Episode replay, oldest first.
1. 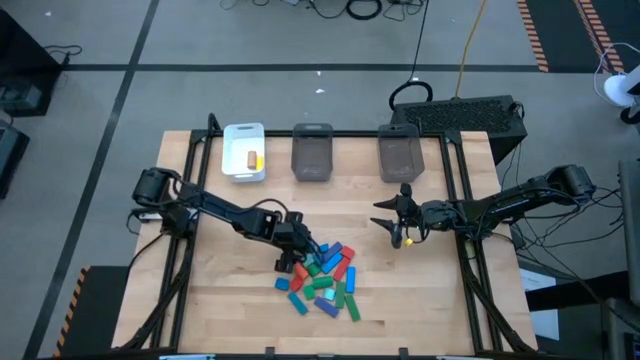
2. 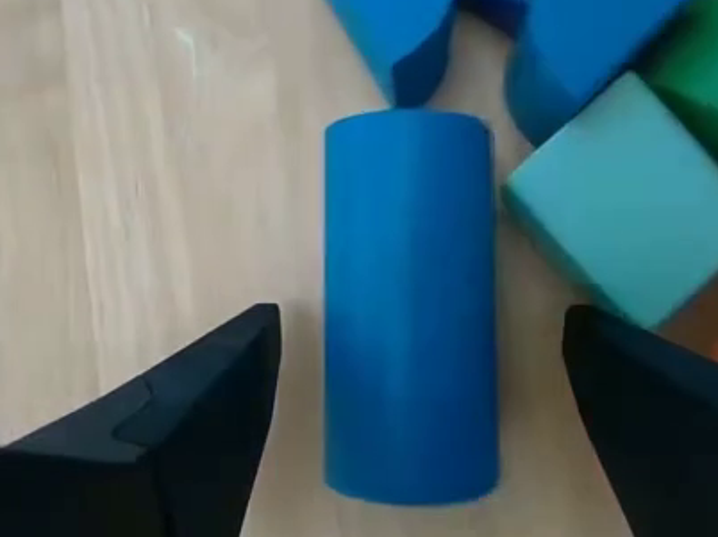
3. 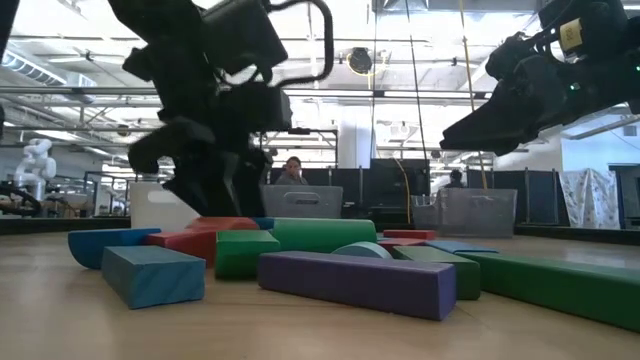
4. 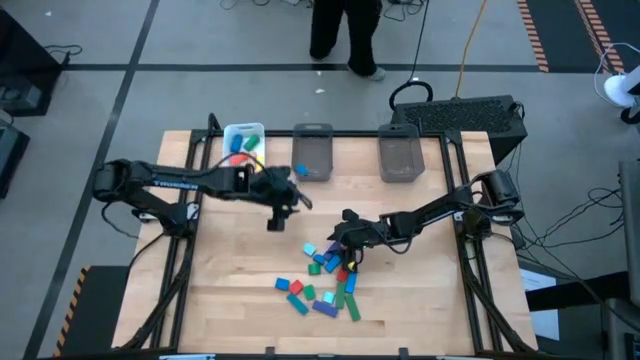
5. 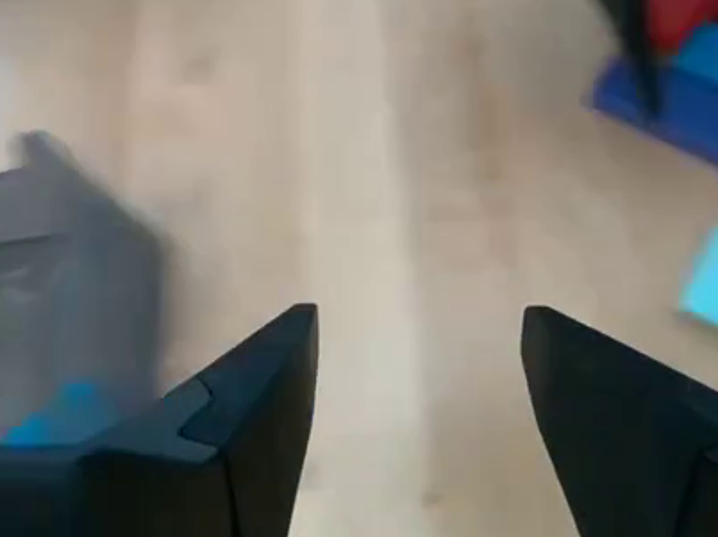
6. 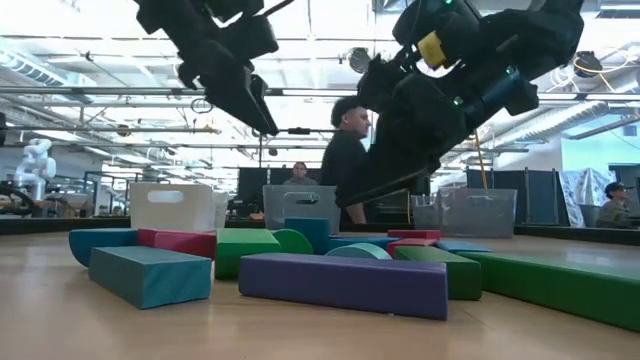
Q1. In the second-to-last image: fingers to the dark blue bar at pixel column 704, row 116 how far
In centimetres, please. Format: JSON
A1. {"answer_cm": 18.9}

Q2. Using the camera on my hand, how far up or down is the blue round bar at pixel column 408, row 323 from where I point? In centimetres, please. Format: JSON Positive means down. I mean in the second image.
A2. {"down_cm": -1.3}

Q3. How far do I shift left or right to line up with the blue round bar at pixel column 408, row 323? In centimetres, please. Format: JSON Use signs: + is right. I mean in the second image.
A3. {"right_cm": -0.4}

